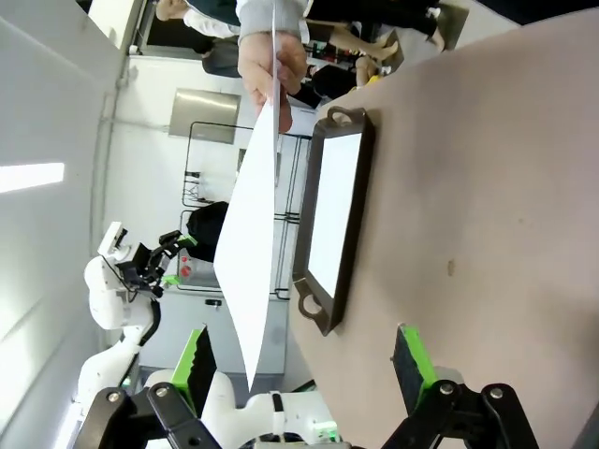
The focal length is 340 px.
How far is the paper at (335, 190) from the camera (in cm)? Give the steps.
Actual size ≈ 29.8 cm
Edges: (321, 286), (343, 137)
Apparent size = √((343 - 321)² + (286 - 137)²) = 151 px
Distance from the camera = focal length · actual size / apparent size = 340 · 29.8 / 151 = 67.1 cm
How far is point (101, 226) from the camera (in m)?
3.916
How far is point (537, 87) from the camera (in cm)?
20.9
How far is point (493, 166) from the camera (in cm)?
26.4
